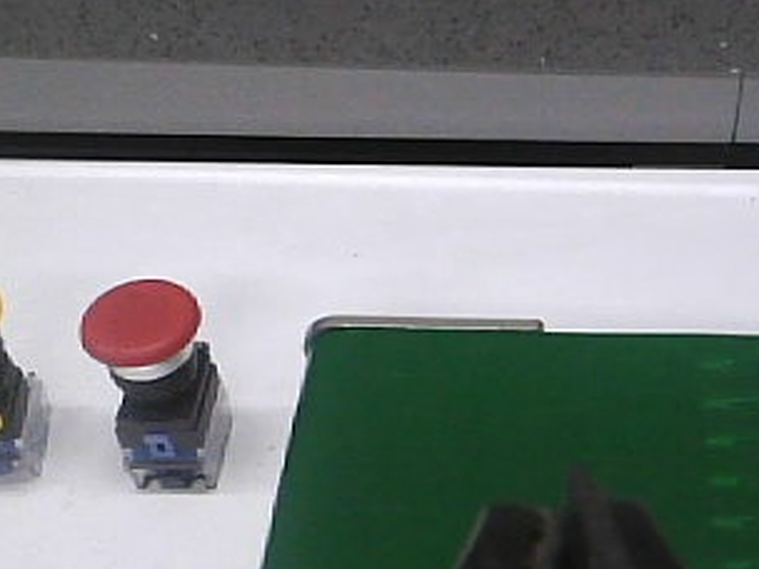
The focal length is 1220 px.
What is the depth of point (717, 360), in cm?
40.1
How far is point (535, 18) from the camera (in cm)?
51.9
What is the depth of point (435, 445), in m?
0.378
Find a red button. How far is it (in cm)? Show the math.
Position in the image: (143, 320)
Edges: (83, 323), (198, 323)
Size in pixels = 198 - 83 = 115 px
True size ~ 3.7 cm
Depth = focal length * true size / size in pixels = 1220 * 3.7 / 115 = 39.3 cm
